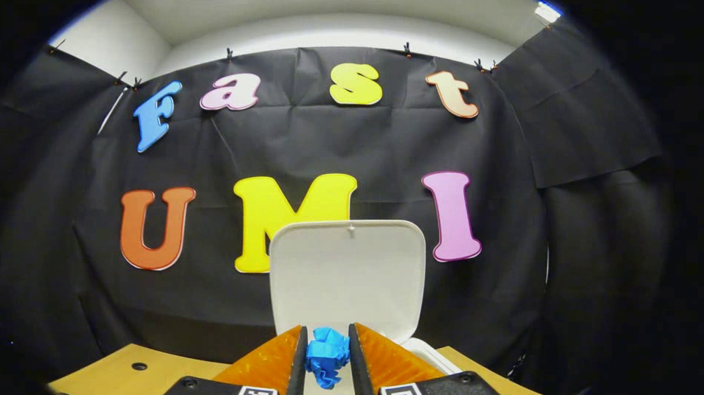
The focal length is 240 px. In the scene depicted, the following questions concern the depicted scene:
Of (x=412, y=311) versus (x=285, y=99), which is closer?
(x=412, y=311)

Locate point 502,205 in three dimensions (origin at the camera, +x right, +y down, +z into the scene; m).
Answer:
(0.483, 0.012, 0.645)

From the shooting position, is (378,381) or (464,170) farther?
(464,170)

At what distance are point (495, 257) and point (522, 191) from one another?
284 millimetres

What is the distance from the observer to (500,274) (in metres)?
0.603

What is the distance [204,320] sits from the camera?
0.432 metres

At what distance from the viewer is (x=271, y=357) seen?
8.0cm

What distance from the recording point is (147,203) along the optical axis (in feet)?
1.618

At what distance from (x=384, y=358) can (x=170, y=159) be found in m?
0.762

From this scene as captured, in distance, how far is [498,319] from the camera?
1.850ft

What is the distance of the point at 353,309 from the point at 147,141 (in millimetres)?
820

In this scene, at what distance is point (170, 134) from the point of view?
571 mm

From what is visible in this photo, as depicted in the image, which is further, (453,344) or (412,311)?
(453,344)

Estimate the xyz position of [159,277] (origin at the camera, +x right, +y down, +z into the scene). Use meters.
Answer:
(-0.515, 0.224, 0.439)

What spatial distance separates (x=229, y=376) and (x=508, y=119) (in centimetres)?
105.1

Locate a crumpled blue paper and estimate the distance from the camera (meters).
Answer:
(328, 354), 0.093 meters

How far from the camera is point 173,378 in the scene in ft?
0.878

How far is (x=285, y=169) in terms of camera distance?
620mm
